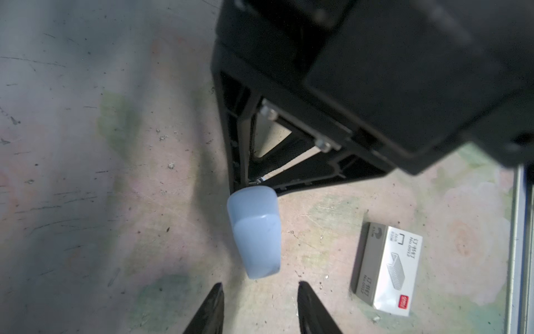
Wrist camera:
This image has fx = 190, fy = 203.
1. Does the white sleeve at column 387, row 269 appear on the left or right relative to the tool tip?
Confirmed: right.
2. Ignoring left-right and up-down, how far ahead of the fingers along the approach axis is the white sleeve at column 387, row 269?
The white sleeve at column 387, row 269 is 0.030 m ahead.
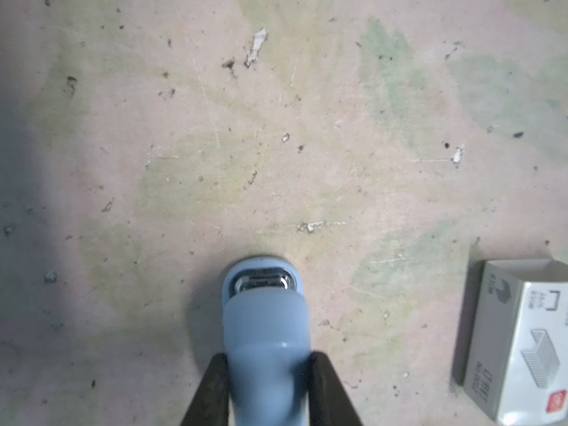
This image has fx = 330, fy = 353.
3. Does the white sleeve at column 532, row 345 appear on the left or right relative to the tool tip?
Confirmed: right.
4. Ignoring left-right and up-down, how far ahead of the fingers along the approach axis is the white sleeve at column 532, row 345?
The white sleeve at column 532, row 345 is 0.016 m ahead.
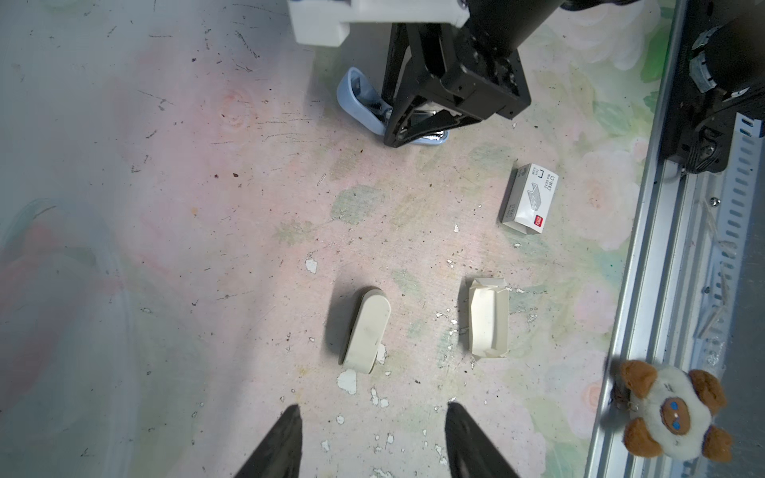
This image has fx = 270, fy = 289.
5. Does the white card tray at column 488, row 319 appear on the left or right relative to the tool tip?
Confirmed: right.
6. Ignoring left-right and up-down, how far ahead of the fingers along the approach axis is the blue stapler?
The blue stapler is 0.190 m ahead.
